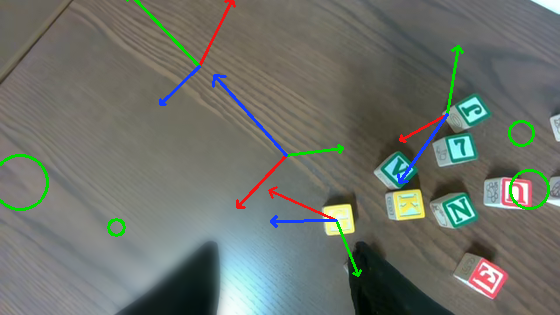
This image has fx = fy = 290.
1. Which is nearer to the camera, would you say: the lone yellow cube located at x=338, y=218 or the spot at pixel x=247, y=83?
the lone yellow cube located at x=338, y=218
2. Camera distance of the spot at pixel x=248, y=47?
37.6 centimeters
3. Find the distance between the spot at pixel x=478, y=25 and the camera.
35.8 centimeters
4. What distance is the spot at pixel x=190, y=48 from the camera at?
38.2 centimeters
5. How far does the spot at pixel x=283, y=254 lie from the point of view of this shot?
33.1 centimeters
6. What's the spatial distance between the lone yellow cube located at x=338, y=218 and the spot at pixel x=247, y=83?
20.3 centimeters
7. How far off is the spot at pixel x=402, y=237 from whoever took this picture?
32.4 centimeters
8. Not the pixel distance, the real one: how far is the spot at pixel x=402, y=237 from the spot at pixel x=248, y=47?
30.4 centimeters
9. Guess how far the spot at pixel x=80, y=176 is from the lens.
36.4 centimeters
